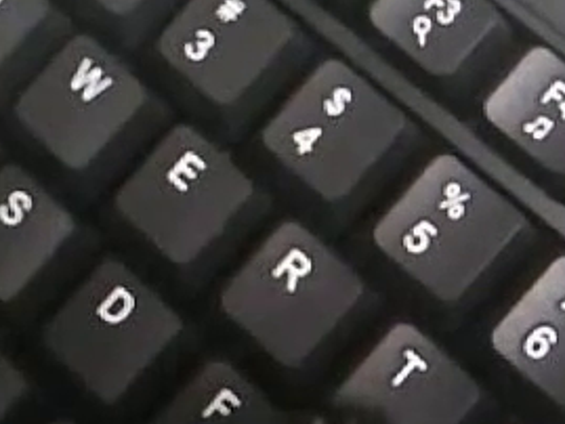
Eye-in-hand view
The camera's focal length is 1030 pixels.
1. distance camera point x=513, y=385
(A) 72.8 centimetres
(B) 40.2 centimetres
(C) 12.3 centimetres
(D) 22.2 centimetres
(C)
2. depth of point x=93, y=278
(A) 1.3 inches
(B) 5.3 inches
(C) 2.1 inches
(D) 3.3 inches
(B)
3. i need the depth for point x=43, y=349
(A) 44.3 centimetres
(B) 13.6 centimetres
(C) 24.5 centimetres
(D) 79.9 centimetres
(B)
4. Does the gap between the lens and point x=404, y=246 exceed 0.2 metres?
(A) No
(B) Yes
(A)
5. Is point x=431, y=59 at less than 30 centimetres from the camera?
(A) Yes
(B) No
(A)
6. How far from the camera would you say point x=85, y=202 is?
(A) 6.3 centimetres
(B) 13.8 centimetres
(B)
